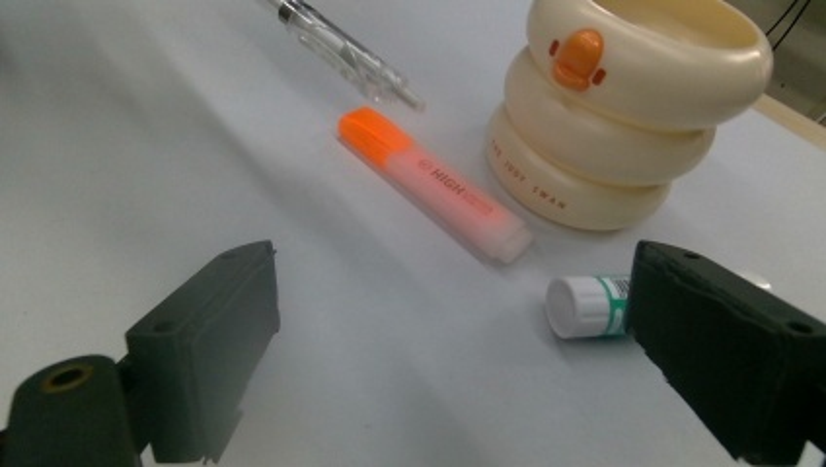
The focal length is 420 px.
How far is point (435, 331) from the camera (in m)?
0.17
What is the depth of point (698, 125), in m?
0.17
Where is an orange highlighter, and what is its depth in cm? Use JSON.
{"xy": [478, 218], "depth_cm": 19.7}
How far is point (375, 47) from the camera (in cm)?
30.5
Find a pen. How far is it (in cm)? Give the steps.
Location: (365, 71)
Edges: (334, 67), (354, 41)
Size in the image = sqrt((354 - 334)^2 + (67 - 41)^2) = 33 px
Actual size ≈ 1.2 cm
Distance from the camera = focal length * actual size / size in the image = 420 * 1.2 / 33 = 15.3 cm
